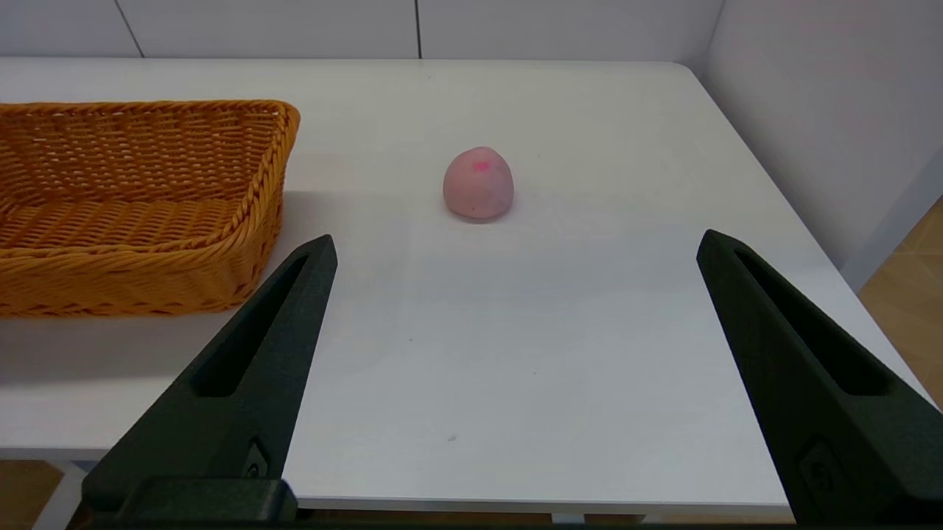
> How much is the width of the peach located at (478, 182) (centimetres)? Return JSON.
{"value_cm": 5.8}
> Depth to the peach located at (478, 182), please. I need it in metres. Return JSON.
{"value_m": 0.374}
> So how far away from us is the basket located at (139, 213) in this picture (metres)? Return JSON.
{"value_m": 0.397}
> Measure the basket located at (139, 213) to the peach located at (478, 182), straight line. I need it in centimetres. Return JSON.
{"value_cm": 28.6}
